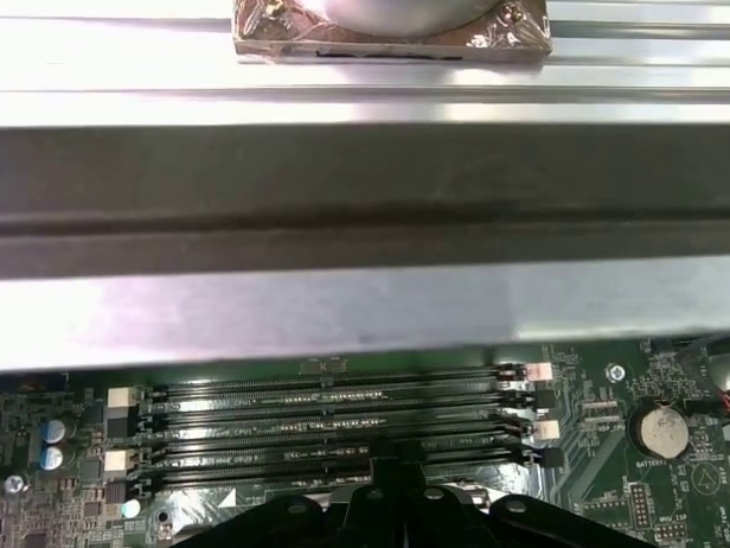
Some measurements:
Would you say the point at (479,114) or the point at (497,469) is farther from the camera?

The point at (479,114)

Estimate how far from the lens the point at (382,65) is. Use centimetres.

Roughly 23.7 cm

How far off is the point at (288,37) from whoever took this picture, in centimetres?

Roughly 22.8 cm

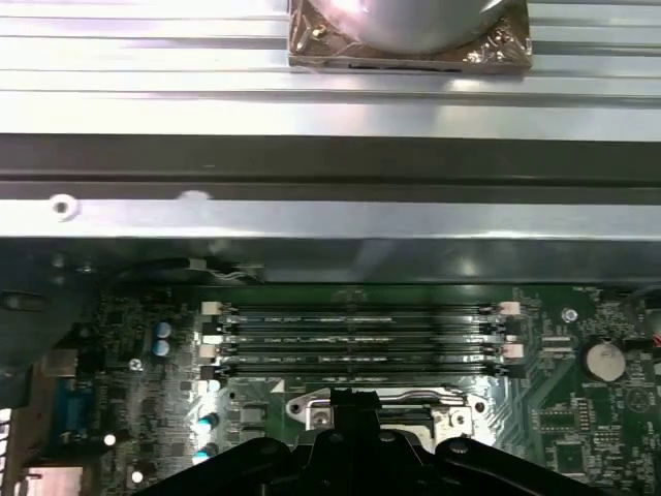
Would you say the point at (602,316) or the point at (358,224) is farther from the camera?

The point at (602,316)

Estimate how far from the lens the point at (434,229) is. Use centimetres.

Roughly 7.4 cm

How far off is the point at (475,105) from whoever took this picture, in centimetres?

Roughly 26.3 cm

